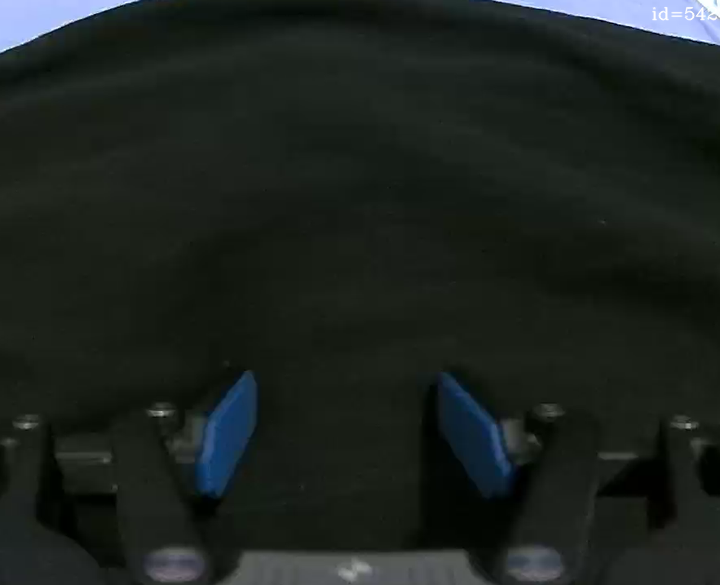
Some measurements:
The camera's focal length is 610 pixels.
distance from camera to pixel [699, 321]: 16.9 cm
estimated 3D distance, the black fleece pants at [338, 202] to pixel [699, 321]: 11.7 cm
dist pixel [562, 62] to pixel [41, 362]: 19.8 cm
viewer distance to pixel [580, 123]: 19.7 cm
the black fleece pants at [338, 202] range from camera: 17.4 cm
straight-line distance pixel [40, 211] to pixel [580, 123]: 17.7 cm
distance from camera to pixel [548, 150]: 18.8 cm
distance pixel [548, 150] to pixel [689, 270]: 6.0 cm
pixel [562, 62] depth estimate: 20.5 cm
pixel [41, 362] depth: 14.1 cm
